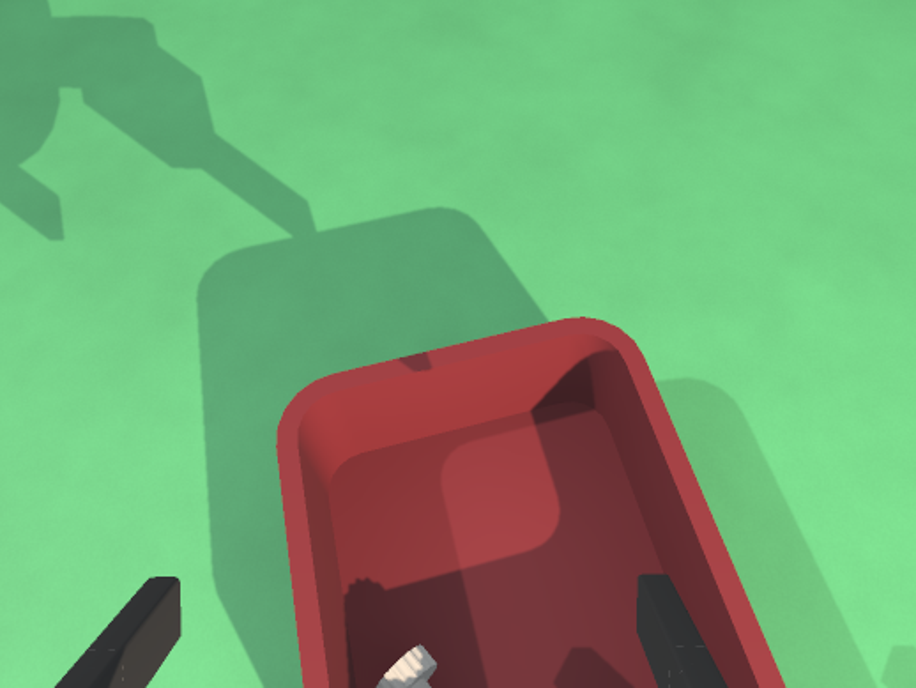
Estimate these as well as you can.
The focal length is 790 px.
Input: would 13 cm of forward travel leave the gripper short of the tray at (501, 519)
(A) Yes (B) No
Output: B
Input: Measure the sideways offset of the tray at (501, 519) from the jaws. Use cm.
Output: Right 1.8 cm
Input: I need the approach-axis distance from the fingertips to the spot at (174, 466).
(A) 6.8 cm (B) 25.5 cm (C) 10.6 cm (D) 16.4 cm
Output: C
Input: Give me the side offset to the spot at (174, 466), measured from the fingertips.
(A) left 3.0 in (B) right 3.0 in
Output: A
